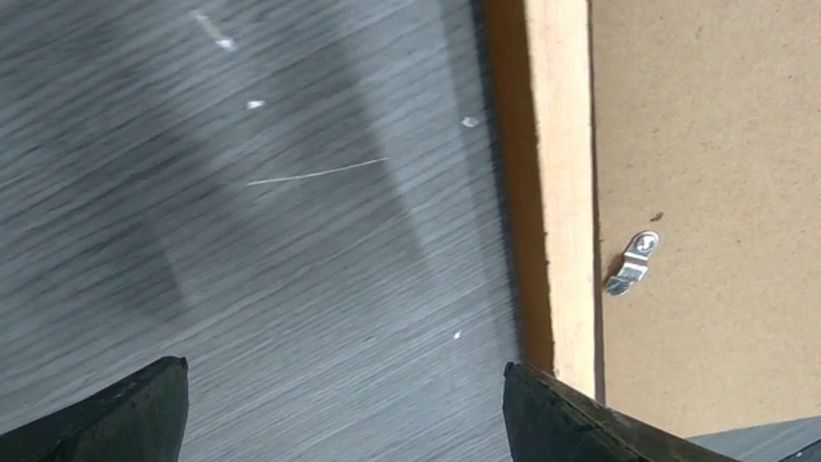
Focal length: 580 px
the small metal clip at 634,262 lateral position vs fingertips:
9.0 cm to the right
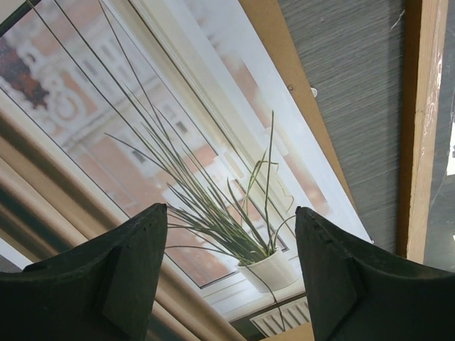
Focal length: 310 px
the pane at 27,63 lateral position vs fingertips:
13.7 cm to the left
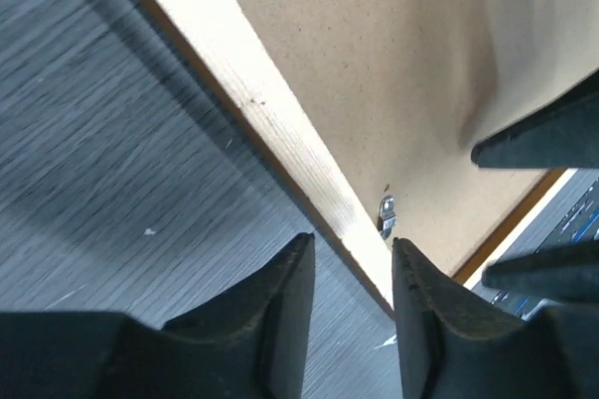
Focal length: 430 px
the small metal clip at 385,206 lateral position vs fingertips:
1.5 cm to the right
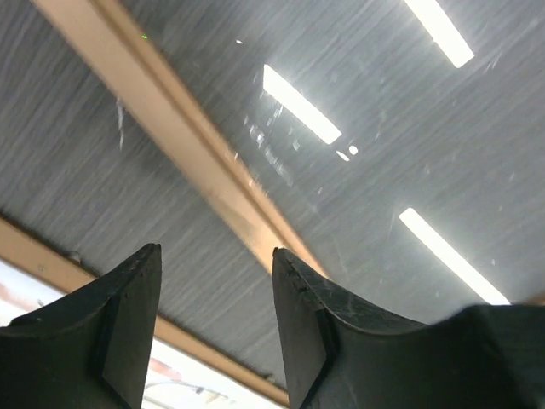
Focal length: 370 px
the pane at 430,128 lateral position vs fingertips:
9.7 cm to the right
